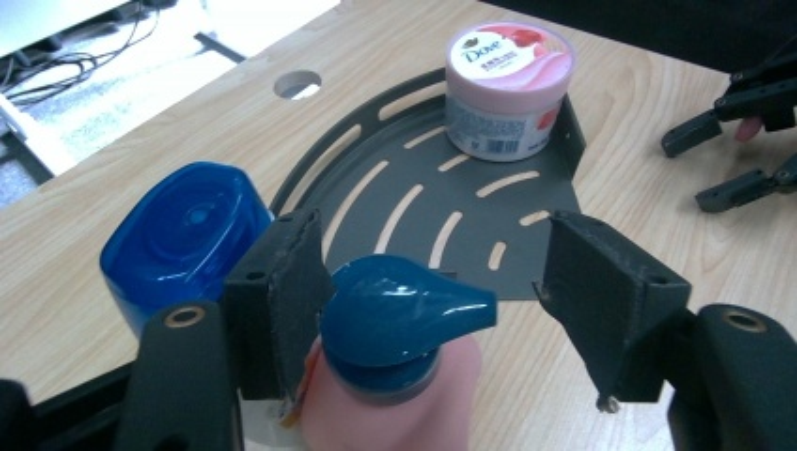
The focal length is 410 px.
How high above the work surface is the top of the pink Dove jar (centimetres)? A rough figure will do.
7 centimeters
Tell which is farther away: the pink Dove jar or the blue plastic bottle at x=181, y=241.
The pink Dove jar
